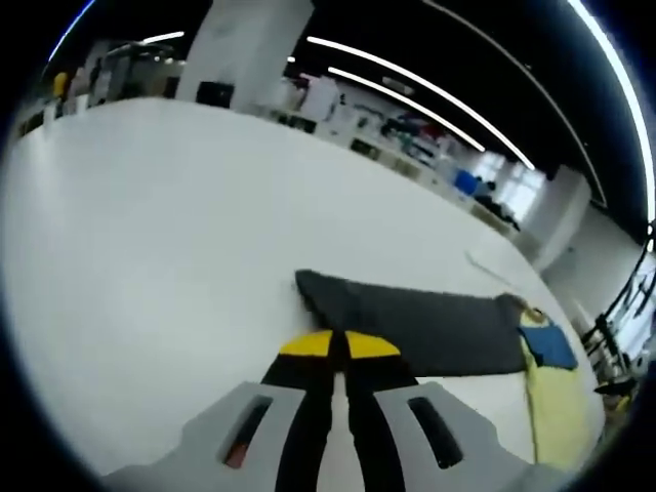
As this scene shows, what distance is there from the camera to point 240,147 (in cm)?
41.8

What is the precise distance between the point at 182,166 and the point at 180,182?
0.061 metres

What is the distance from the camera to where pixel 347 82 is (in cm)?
482.4

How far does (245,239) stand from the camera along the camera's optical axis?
196 millimetres

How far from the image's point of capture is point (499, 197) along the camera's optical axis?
170.22 inches

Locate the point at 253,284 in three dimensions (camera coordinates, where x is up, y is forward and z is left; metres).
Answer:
(-0.034, 0.159, 0.065)

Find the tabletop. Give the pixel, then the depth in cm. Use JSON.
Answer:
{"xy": [153, 227], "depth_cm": 15.1}

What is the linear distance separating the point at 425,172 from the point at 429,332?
7.293 feet

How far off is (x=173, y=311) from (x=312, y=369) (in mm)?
103

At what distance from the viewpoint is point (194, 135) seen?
388 millimetres

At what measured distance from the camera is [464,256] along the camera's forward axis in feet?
1.339

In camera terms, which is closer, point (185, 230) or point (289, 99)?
point (185, 230)

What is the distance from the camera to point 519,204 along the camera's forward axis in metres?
3.698

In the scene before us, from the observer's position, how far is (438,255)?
34.8 cm

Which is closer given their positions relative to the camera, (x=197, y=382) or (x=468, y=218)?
(x=197, y=382)

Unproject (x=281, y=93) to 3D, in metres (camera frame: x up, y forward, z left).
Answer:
(1.480, 1.783, 0.564)

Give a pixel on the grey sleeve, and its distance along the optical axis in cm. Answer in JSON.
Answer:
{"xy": [421, 321], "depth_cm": 19.6}

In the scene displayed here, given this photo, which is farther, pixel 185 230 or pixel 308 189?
pixel 308 189

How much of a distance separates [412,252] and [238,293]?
0.253m
